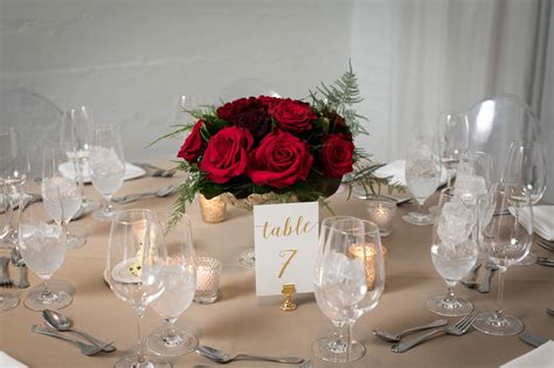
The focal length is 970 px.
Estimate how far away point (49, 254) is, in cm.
146.8
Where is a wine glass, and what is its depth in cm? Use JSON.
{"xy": [505, 250], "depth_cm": 149.5}
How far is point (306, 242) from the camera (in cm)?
150.8
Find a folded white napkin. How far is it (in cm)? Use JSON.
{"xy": [129, 172], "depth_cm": 212.0}
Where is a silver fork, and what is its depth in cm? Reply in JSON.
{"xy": [429, 335], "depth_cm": 141.4}
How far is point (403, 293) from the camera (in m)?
1.55
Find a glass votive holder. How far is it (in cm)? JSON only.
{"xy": [207, 279], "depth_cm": 149.9}
